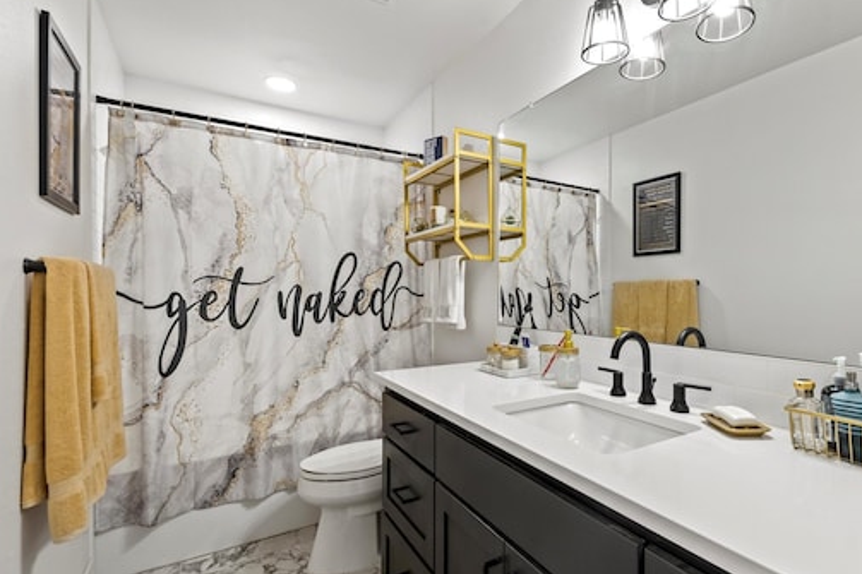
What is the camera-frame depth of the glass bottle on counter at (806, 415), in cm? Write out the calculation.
Edge pixels: (800, 378), (812, 451)
Actual size across the view ≈ 14.4 cm
Size in pixels = √((812 − 800)² + (451 − 378)²) = 74 px
Focal length ≈ 450 px
Distance from the camera = focal length × actual size / size in pixels = 450 × 14.4 / 74 = 87.6 cm
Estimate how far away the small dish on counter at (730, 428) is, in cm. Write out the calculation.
Edge pixels: (701, 415), (769, 429)
Actual size across the view ≈ 15.0 cm
Size in pixels = √((769 − 701)² + (429 − 415)²) = 69 px
Distance from the camera = focal length × actual size / size in pixels = 450 × 15.0 / 69 = 97.8 cm
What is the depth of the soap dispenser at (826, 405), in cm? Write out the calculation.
Edge pixels: (842, 355), (828, 446)
Actual size across the view ≈ 17.9 cm
Size in pixels = √((842 − 828)² + (446 − 355)²) = 92 px
Distance from the camera = focal length × actual size / size in pixels = 450 × 17.9 / 92 = 87.6 cm
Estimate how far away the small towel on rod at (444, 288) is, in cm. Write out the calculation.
Edge pixels: (455, 255), (454, 329)
Actual size across the view ≈ 36.3 cm
Size in pixels = √((455 − 454)² + (329 − 255)²) = 74 px
Distance from the camera = focal length × actual size / size in pixels = 450 × 36.3 / 74 = 220.7 cm
